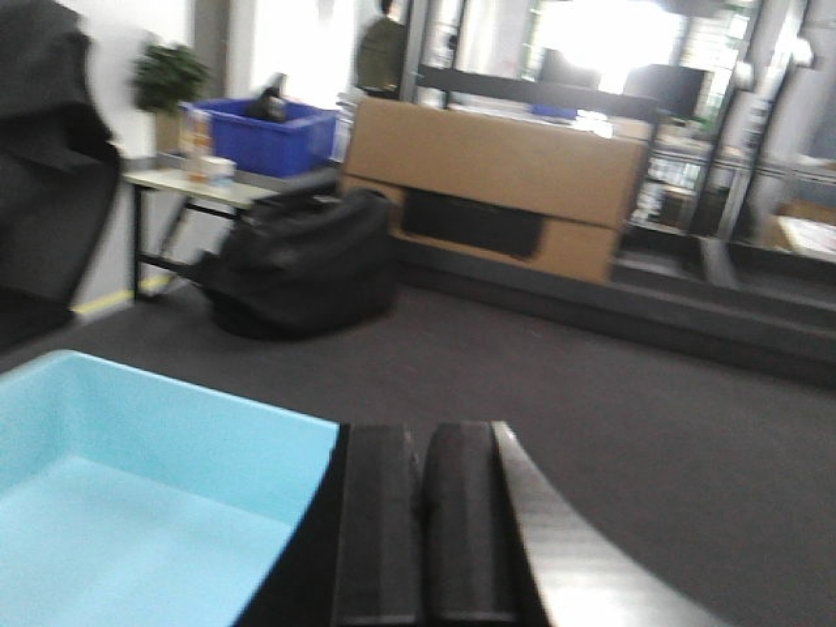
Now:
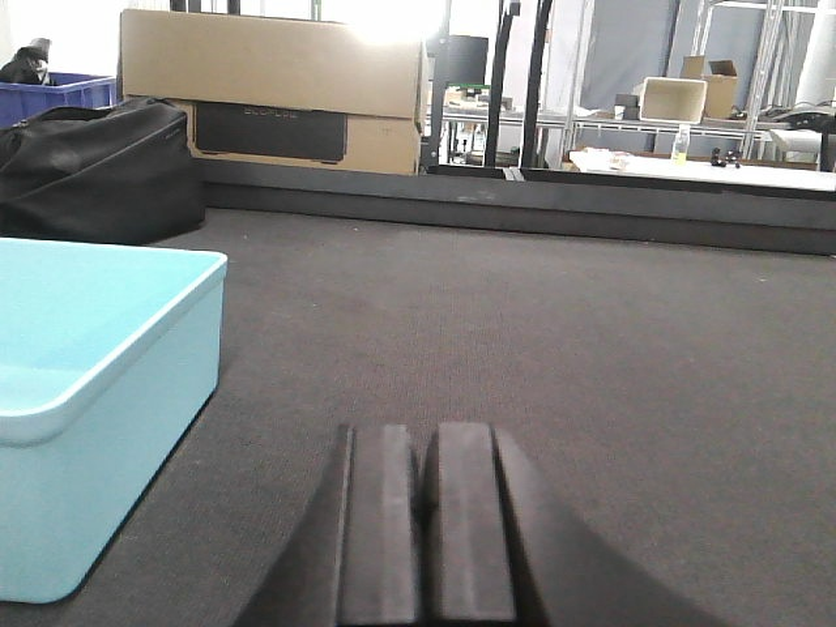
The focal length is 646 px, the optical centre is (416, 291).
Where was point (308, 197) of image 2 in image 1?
[495, 290]
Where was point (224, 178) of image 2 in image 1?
[418, 260]
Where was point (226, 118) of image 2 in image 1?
[430, 204]
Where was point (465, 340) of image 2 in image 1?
[640, 541]
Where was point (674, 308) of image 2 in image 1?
out of view
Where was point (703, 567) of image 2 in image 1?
out of view
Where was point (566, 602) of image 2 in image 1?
on the gripper
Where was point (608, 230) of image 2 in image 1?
[822, 379]
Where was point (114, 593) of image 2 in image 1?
out of view
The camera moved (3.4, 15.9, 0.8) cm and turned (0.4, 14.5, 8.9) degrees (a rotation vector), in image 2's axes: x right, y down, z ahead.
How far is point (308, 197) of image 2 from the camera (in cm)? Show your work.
Same point in image 1: (495, 290)
Lens distortion: small
Without the rotation = (495, 290) rotated by (-0.4, -14.5, -8.9) degrees = (331, 295)
Disparity in y = 295 - 197 = 98 px
Pixels from centre = 295 - 291 = 4 px
Depth = (focal length × move down - pixels from centre × move ahead) / disparity = (646 × 15.9 - 4 × 0.8) / 98 = (10271.4 - 3.2) / 98 = 10268.2 / 98 = 104.8 cm
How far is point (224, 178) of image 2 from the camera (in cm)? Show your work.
Same point in image 1: (418, 260)
Lens distortion: small
Without the rotation = (418, 260) rotated by (-0.4, -14.5, -8.9) degrees = (247, 277)
Disparity in y = 277 - 178 = 99 px
Pixels from centre = 277 - 291 = -14 px
Depth = (focal length × move down - pixels from centre × move ahead) / disparity = (646 × 15.9 - (-14) × 0.8) / 99 = (10271.4 - (-11.2)) / 99 = 10282.6 / 99 = 103.9 cm
